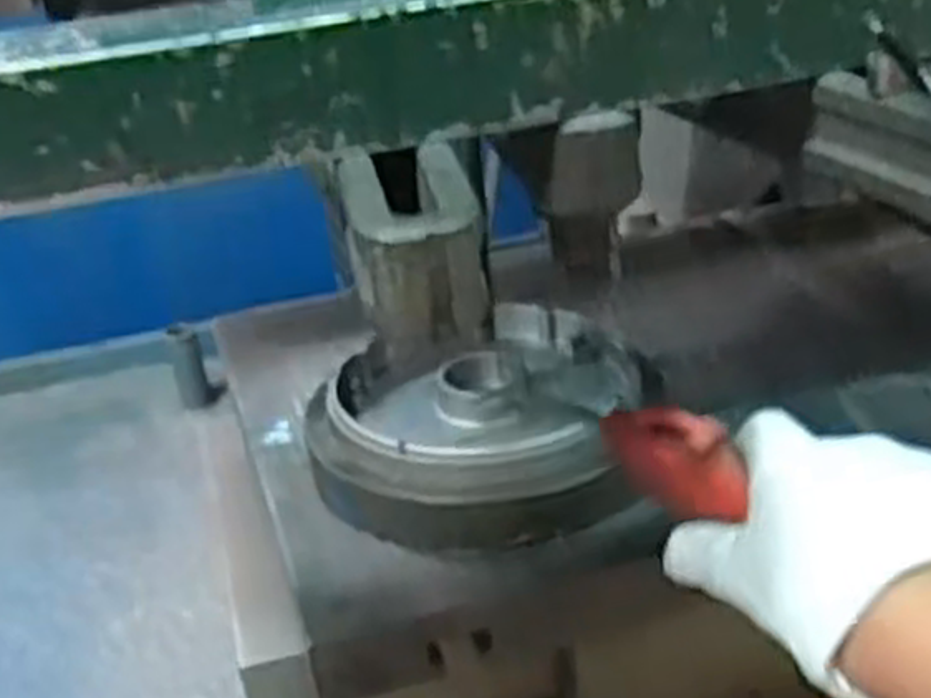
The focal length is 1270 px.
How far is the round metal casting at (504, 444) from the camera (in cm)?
59.1
